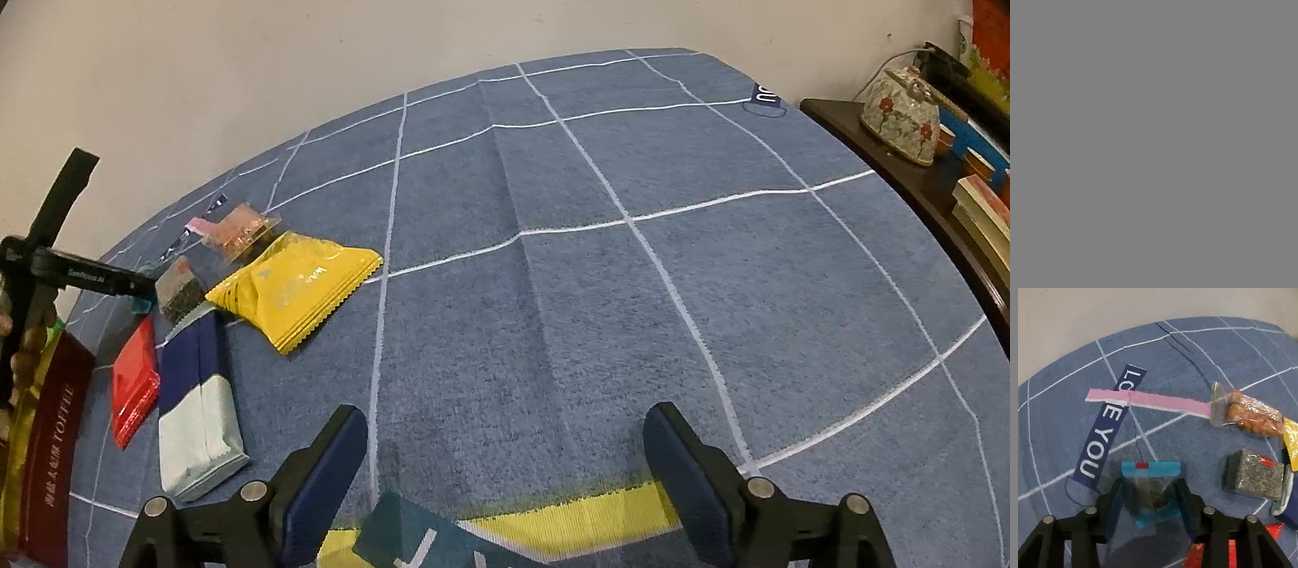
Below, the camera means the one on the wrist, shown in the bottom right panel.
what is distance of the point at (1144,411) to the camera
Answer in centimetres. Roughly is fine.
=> About 14 cm.
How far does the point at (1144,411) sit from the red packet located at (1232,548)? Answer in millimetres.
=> About 156 mm.
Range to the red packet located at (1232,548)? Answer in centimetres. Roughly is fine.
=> About 9 cm.
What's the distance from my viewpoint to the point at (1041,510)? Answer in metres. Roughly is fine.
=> About 0.10 m.
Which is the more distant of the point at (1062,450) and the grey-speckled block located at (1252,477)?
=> The point at (1062,450).
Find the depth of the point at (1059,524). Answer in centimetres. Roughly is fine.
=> About 6 cm.
